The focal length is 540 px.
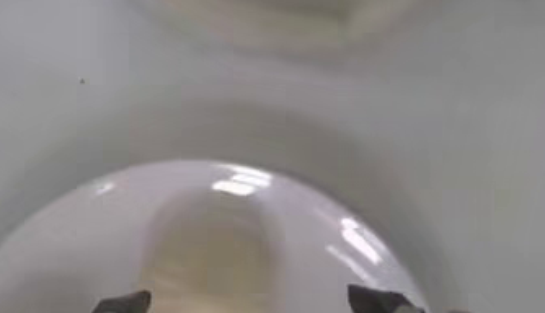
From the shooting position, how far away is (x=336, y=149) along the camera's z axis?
1.201 ft

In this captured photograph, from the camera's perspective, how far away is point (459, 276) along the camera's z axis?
0.362 m

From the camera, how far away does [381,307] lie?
0.194 metres

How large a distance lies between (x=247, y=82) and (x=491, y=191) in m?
0.182

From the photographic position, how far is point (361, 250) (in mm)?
333

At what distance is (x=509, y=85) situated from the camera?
15.35 inches

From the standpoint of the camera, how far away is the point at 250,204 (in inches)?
13.10

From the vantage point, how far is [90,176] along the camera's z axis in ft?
1.126

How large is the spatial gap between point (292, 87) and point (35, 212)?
0.620ft

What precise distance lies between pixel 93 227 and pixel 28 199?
0.180 ft

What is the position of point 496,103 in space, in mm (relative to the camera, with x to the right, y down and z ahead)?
(155, -36, 386)

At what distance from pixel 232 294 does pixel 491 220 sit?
7.19 inches

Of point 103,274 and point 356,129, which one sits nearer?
point 103,274

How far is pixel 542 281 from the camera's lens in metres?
0.368

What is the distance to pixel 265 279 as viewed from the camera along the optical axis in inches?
13.18

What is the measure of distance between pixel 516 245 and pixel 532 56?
0.442 feet

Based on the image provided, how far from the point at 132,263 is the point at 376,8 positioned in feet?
0.784

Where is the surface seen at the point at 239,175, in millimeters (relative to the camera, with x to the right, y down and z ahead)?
(-21, 12, 330)

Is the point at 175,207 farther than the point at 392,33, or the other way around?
the point at 392,33

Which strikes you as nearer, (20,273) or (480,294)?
(20,273)

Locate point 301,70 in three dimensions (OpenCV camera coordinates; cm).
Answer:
(1.9, -5.8, 37.3)
